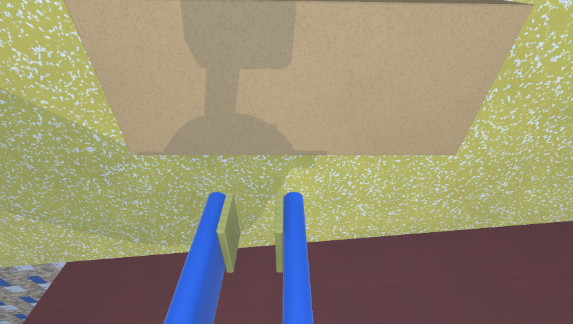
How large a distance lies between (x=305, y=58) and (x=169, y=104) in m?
0.09

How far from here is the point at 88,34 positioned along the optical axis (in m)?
0.13

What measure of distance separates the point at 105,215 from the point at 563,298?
0.54 meters

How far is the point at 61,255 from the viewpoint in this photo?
0.31 metres

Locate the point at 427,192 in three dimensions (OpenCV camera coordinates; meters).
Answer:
(0.144, 0.031, 0.258)

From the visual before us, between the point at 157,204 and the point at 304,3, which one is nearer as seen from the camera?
the point at 304,3

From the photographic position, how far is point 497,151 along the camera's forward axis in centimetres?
22.9

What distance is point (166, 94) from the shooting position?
154 millimetres

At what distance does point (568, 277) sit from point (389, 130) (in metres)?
0.37

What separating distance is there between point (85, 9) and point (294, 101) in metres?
0.12

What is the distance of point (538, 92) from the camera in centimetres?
19.5

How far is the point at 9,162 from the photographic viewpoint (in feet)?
0.74

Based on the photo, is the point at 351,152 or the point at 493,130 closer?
the point at 351,152

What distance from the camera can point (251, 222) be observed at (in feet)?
0.92

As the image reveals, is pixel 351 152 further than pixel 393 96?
Yes

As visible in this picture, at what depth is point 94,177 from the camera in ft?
0.78

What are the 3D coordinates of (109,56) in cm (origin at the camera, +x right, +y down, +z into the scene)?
(-9.8, -5.8, 14.0)

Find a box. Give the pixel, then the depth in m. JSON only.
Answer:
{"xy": [296, 72], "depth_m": 0.148}
